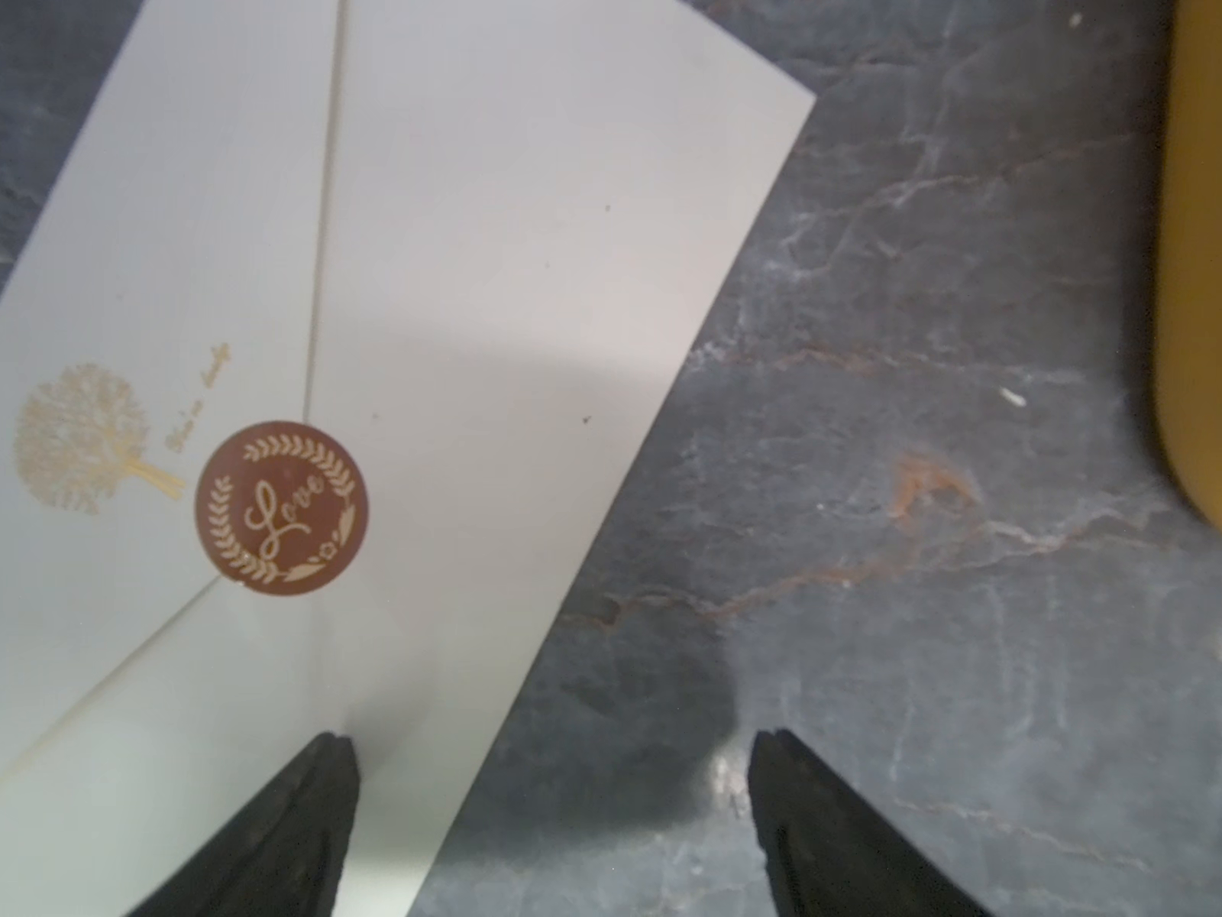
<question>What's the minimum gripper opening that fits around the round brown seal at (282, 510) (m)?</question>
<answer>0.030 metres</answer>
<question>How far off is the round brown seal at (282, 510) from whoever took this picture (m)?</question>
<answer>0.093 metres</answer>
